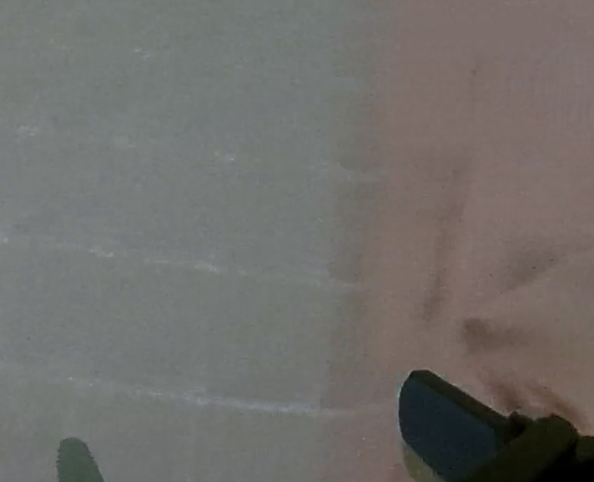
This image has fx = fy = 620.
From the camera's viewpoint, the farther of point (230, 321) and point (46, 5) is point (46, 5).
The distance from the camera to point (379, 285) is 214 millimeters.
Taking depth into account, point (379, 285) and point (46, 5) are 178 millimeters apart.
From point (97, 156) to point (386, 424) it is 136 millimeters.
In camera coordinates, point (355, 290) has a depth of 211 millimeters.
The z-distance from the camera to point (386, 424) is 194 millimeters.
